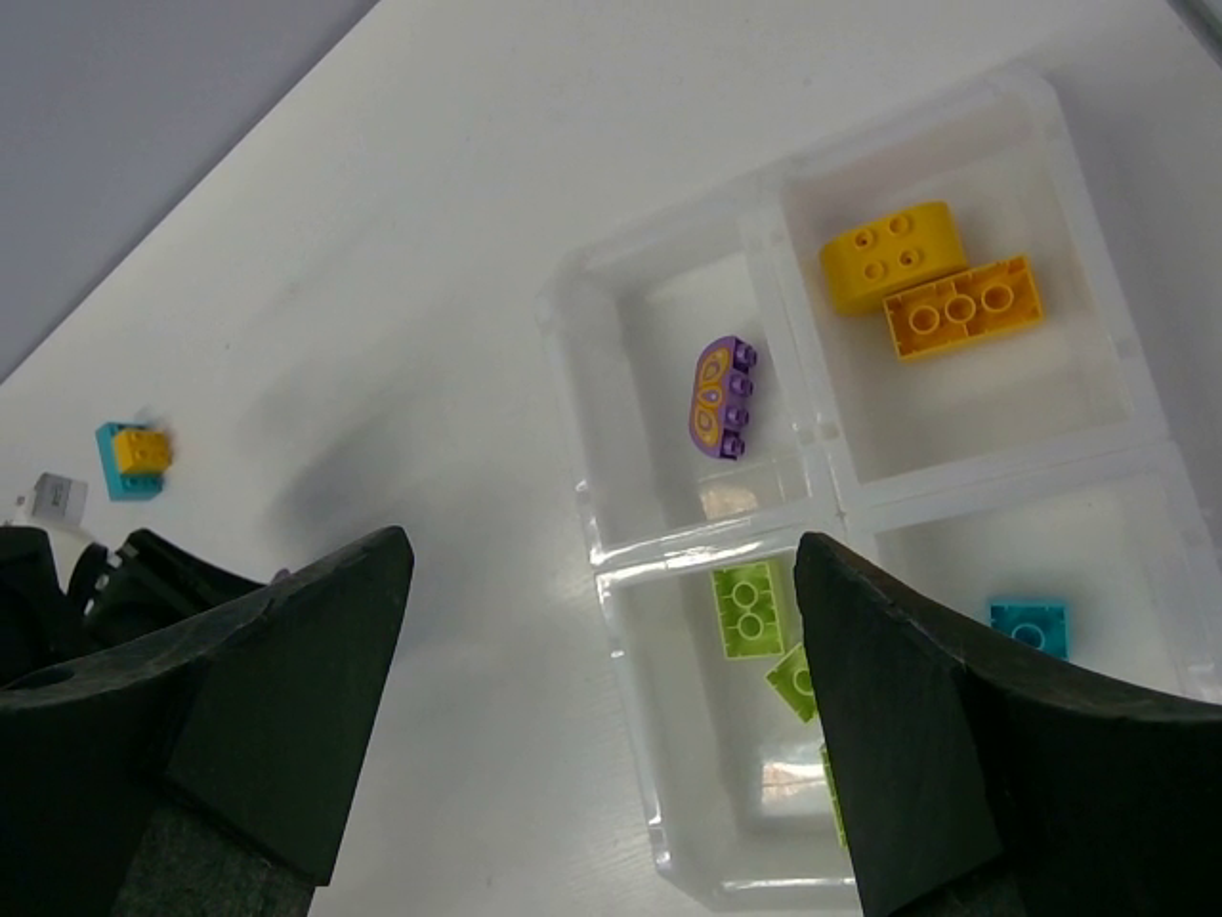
Looking at the picture, is the purple lego @ (722, 386) down or up from the lime green lego @ (749, 591)? Just say which.
Answer: up
Considering only width, is the purple lego @ (722, 386) too wide to pass between fingers opened to 0.6 inches? (Y/N)
Answer: Y
